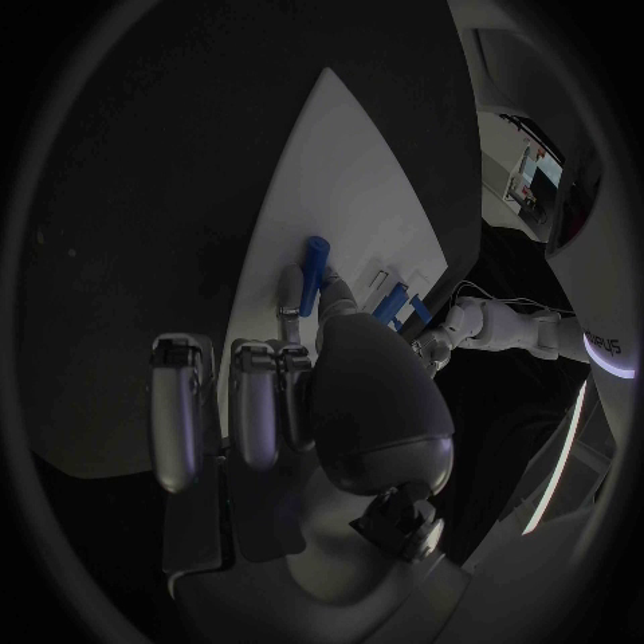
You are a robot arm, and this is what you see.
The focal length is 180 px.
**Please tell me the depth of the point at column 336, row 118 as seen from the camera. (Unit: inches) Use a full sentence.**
Looking through the camera, the point at column 336, row 118 is about 2.8 in away.

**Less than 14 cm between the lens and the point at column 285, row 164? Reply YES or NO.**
YES.

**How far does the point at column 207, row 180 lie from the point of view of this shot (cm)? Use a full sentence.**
Looking through the camera, the point at column 207, row 180 is about 6.4 cm away.

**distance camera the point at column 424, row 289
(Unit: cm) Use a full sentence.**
The camera sees the point at column 424, row 289 at a depth of 31.8 cm.

